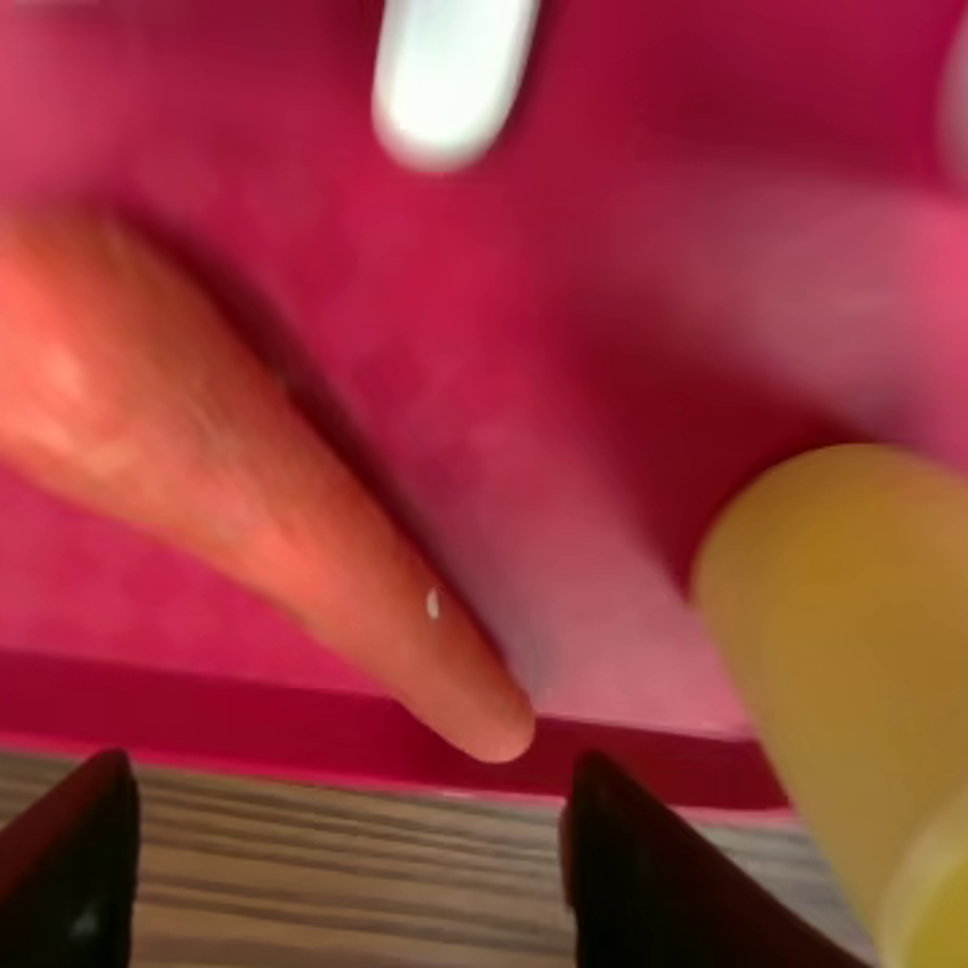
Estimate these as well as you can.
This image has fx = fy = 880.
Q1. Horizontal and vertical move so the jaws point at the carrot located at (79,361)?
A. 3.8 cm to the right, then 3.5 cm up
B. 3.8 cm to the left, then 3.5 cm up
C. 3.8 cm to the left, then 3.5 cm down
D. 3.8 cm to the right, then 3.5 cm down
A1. B

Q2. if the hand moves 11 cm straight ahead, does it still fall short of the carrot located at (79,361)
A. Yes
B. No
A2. B

